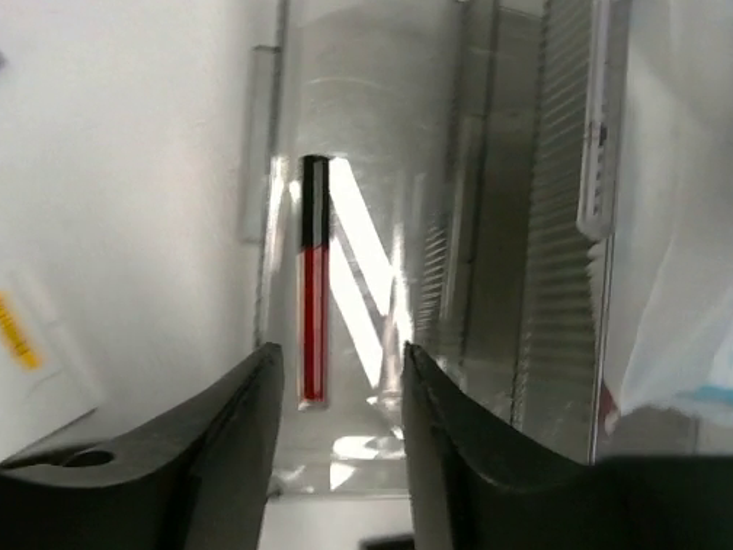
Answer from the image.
(1) which of point <473, 60> and point <522, 424> does the camera see from farther away
Answer in a sentence.
Solution: Checking point <473, 60> against point <522, 424>, the farther from the camera turns out to be point <473, 60>.
(2) Along the viewing direction, how far away is point <35, 422>? Tell me briefly.
Solution: The camera's distance to point <35, 422> comes out to 25.6 centimeters.
(3) how much further is point <383, 390> than point <534, 315> from the cam
Answer in a sentence.
Solution: Along the optical axis, point <383, 390> is offset behind point <534, 315> by 10.5 centimeters.
(4) what depth is point <151, 365> at
Answer in a sentence.
Solution: The estimated depth of point <151, 365> from the camera is 27.9 centimeters.
(5) In the actual world, point <534, 315> is how far from point <365, 90>? Answer in a sentence.
Solution: Measured point to point, point <534, 315> and point <365, 90> are 17.4 centimeters apart.
(6) Depth estimate for point <365, 90>, please. Tell me briefly.
Solution: The depth of point <365, 90> is 31.4 centimeters.
